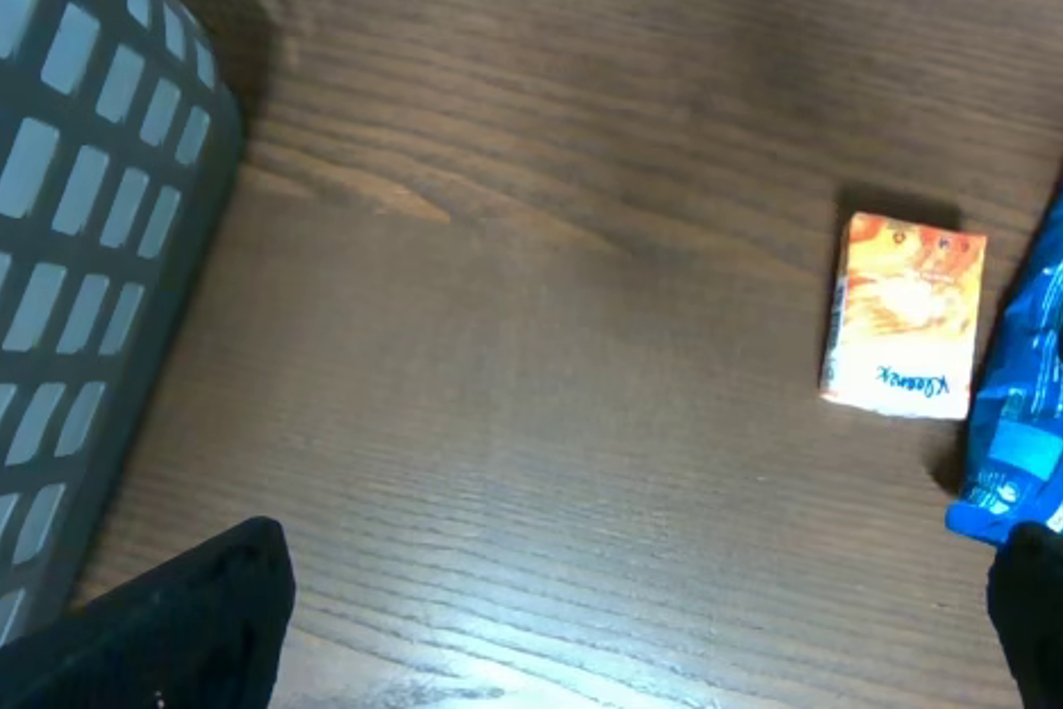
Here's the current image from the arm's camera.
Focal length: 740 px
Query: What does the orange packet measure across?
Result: My estimate is 5.3 centimeters.
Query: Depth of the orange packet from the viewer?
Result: It's about 28.6 centimeters away.
